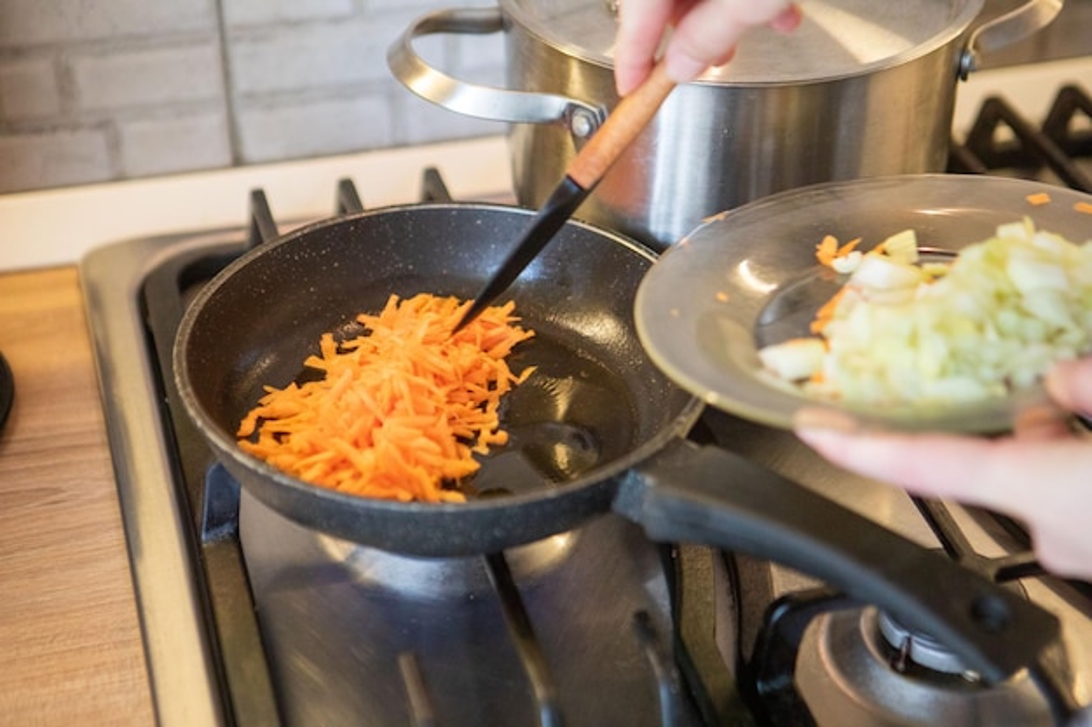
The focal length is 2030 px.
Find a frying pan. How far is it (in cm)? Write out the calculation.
Position in the image: (552, 419)
Edges: (217, 279), (1054, 628)
Size in the image = √((1054 − 217)² + (628 − 279)²) = 907 px
Real size ≈ 39.3 cm
Depth = focal length × real size ÷ size in the image = 2030 × 39.3 ÷ 907 = 88.0 cm
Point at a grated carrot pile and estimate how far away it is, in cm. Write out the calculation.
Position in the image: (395, 401)
Edges: (259, 457), (531, 335)
Size in the image = √((531 − 259)² + (457 − 335)²) = 298 px
Real size ≈ 12.8 cm
Depth = focal length × real size ÷ size in the image = 2030 × 12.8 ÷ 298 = 87.2 cm
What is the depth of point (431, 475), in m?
0.841
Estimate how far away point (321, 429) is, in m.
0.850
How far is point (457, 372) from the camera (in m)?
0.901
